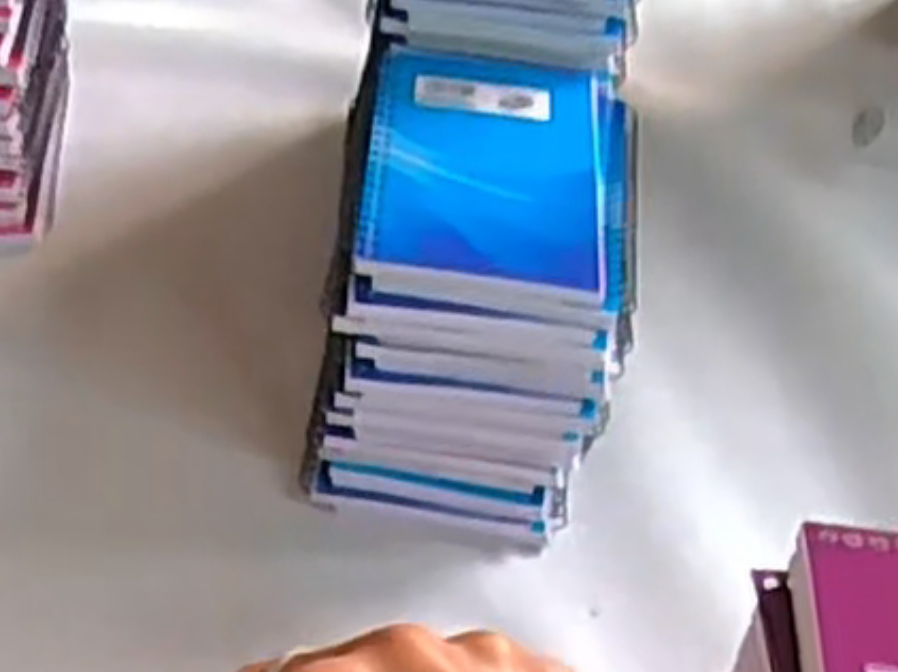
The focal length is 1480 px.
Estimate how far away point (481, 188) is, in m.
0.510
